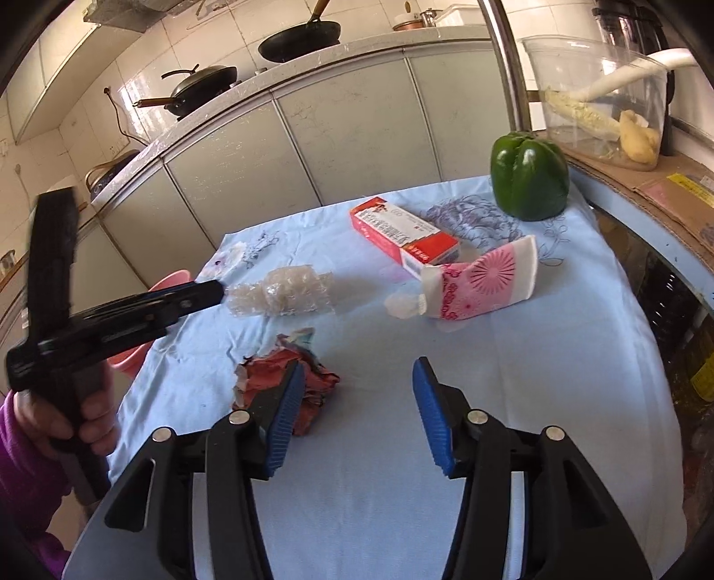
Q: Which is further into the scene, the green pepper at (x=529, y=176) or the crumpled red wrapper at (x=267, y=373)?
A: the green pepper
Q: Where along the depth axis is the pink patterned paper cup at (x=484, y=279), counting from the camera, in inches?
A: about 6.4 in
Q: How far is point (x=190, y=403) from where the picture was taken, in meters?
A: about 0.208 m
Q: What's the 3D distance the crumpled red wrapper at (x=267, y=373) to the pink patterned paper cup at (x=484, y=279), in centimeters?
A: about 14.8 cm
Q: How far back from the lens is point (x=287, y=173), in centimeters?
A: about 74.7 cm
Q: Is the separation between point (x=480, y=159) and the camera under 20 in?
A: no
